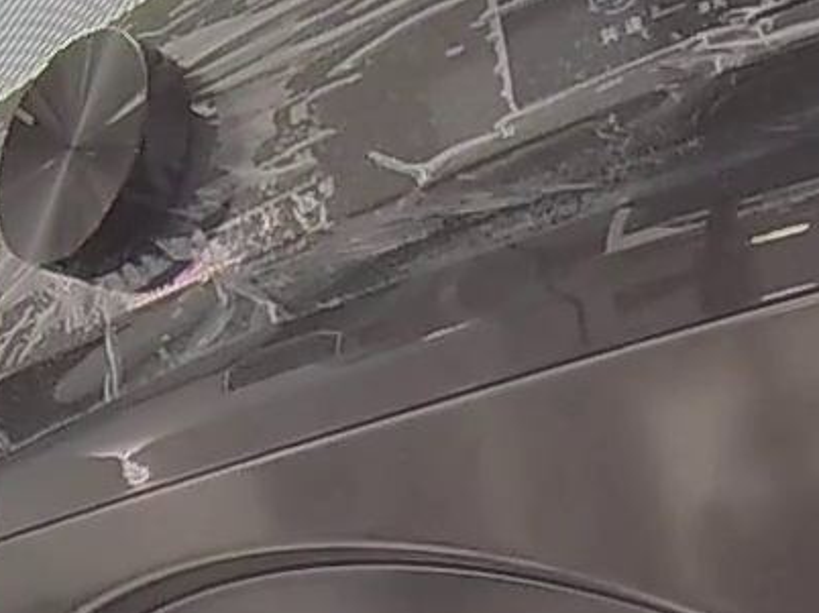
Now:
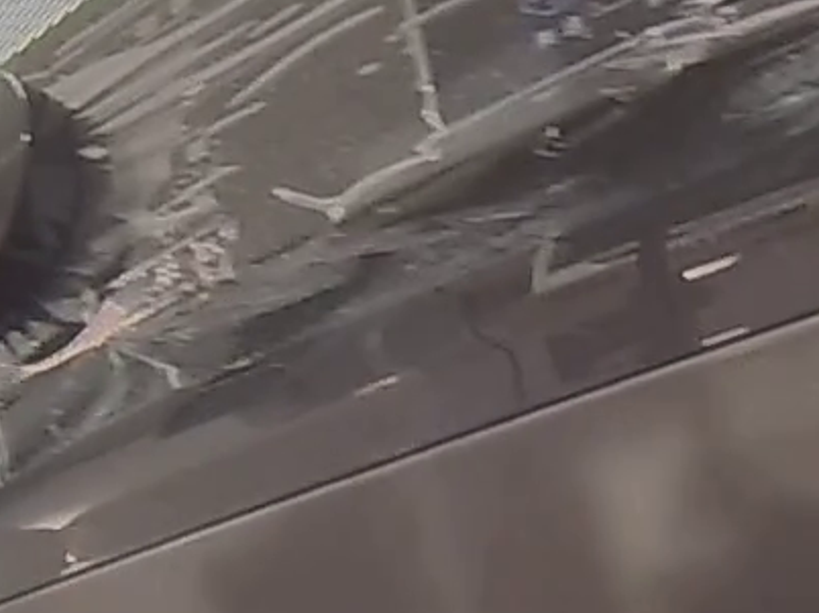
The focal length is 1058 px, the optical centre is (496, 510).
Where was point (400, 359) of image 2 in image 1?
[472, 308]
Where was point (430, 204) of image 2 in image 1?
[505, 174]
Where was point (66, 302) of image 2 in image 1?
[176, 241]
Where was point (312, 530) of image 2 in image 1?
[389, 453]
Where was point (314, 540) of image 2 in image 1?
[390, 462]
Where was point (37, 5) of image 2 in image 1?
out of view
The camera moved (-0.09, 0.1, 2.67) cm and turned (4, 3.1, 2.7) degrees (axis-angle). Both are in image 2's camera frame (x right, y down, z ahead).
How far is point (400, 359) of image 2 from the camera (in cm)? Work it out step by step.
Same point in image 1: (472, 308)
Lens distortion: small
Corrected for the turn = (472, 308) rotated by (-4, -3.1, -2.7) degrees = (407, 386)
Shift in y = 386 − 359 = 27 px
Pixels from centre = 386 − 510 = -124 px
Depth = (focal length × move down − pixels from centre × move ahead) / shift = (1058 × 0.1 − (-124) × 2.67) / 27 = (105.8 − (-331.08)) / 27 = 436.88 / 27 = 16.2 cm
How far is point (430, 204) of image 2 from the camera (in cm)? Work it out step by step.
Same point in image 1: (505, 174)
Lens distortion: too large to triangulate
Estimated depth ≈ 16.1 cm
